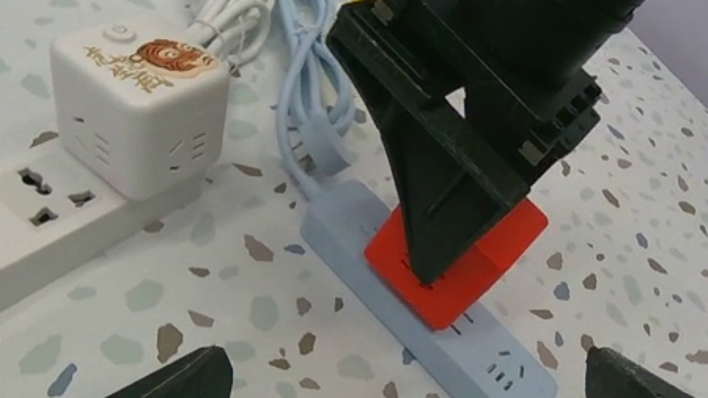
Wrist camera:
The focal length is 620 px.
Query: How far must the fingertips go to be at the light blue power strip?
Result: 18.8 cm
